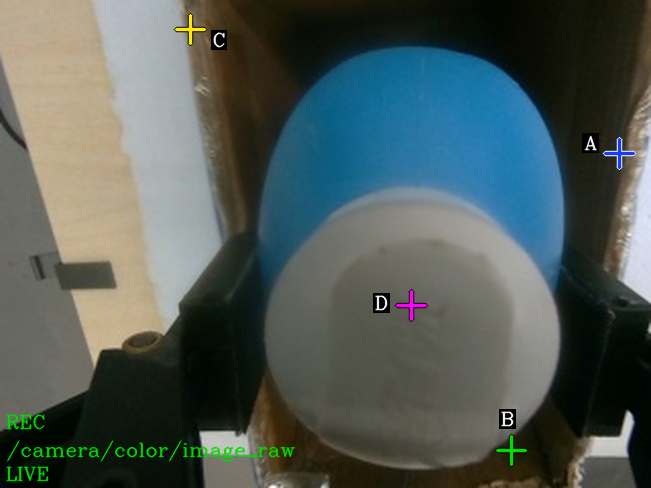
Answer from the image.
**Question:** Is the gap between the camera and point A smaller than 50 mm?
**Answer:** No.

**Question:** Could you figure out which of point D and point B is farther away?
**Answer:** point B

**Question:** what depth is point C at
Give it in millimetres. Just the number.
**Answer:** 94

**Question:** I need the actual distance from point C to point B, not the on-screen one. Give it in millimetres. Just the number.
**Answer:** 150

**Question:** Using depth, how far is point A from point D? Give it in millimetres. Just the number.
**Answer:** 70

